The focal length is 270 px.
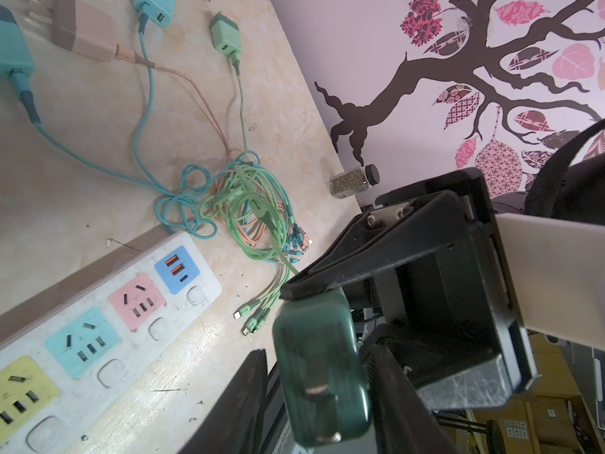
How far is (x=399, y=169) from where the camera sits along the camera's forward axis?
690mm

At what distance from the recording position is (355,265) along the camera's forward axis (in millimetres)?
101

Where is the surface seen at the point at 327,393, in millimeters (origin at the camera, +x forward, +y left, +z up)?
(85, -8, -49)

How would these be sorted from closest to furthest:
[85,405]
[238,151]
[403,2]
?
1. [85,405]
2. [238,151]
3. [403,2]

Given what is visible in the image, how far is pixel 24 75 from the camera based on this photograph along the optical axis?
0.732 ft

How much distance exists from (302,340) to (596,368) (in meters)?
0.787

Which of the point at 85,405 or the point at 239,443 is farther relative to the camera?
the point at 85,405

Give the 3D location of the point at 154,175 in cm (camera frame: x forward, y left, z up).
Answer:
(30.6, 16.6, 5.5)

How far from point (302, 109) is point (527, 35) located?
457mm

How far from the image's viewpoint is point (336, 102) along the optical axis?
691 mm

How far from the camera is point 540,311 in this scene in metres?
0.111

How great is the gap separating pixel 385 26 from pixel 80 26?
56.3 centimetres

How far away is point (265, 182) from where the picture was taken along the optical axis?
44.0 cm

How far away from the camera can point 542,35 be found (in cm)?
45.4

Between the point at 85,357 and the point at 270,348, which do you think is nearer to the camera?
the point at 85,357

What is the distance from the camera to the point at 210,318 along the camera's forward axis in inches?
12.74

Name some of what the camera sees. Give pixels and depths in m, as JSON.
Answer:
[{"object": "plug", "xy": [319, 368], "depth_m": 0.085}]

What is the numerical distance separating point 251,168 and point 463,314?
342 mm
